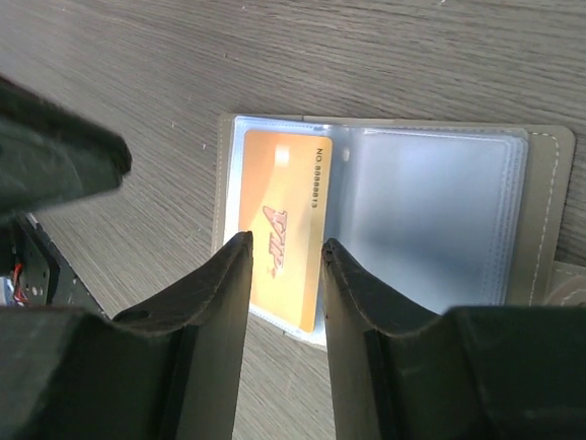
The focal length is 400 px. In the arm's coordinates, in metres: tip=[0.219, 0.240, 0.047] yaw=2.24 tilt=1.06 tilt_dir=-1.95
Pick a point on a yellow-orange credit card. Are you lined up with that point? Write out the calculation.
Yellow-orange credit card: pixel (285, 176)
Going straight down, the gripper lands at: (336, 236)
Offset right in the picture ≈ -0.019 m
Offset up in the picture ≈ 0.026 m
Picture right, in the arm's axes = (cos(yaw), sin(yaw)) = (cos(2.24), sin(2.24)) = (-0.620, 0.784)
Picture up, in the arm's axes = (-sin(yaw), cos(yaw)) = (-0.784, -0.620)
Move = offset right × picture right + offset up × picture up = -0.019 × (-0.620, 0.784) + 0.026 × (-0.784, -0.620) = (-0.009, -0.031) m
Goal = tip + move = (0.219, 0.240) + (-0.009, -0.031) = (0.210, 0.209) m
Length of the move = √((-0.009)² + (-0.031)²) = 0.032 m
Lined up (within 0.02 m)? 0.032 ≥ 0.02, so no
